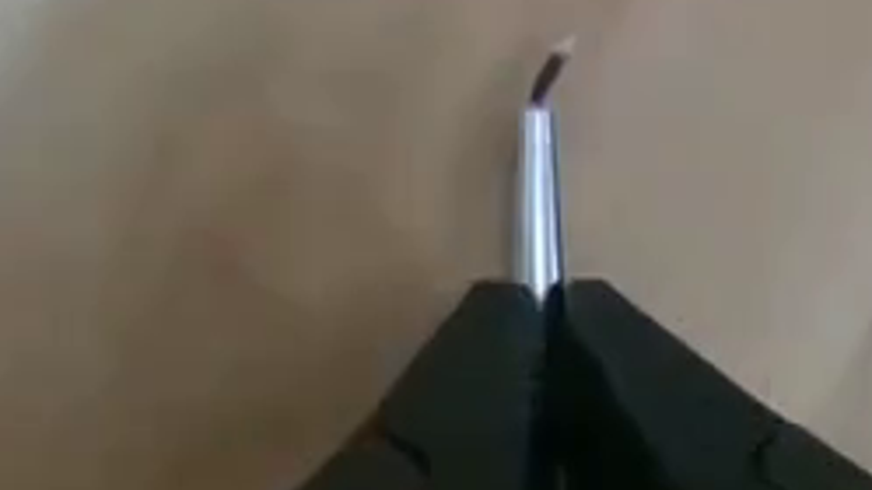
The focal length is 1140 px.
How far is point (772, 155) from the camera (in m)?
0.110
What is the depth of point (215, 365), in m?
0.093
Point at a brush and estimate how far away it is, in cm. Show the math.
Position in the image: (537, 183)
Edge pixels: (537, 295), (544, 61)
Size in pixels = √((544 − 537)² + (295 − 61)²) = 234 px
Physical size ≈ 2.1 cm
Distance = focal length × physical size ÷ size in pixels = 1140 × 2.1 ÷ 234 = 10.2 cm
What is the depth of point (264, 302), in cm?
9.5
